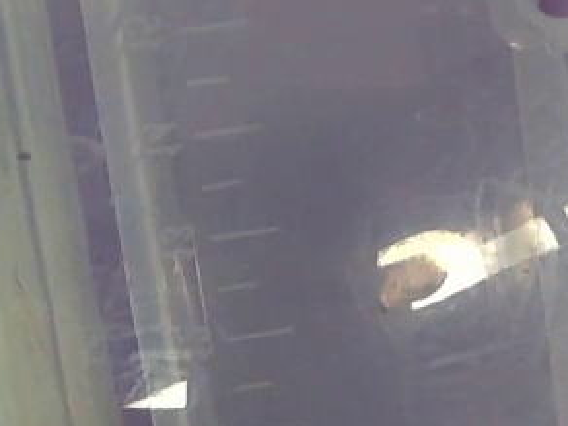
The spot at (109, 318) — depth? A rough figure will do. Write numbers in words.
Twenty centimetres.

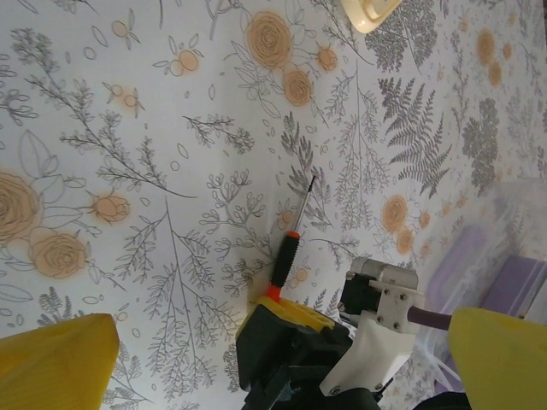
The spot at (275, 87) — depth? A rough figure will do. Write numbers in words.
Twenty-five centimetres.

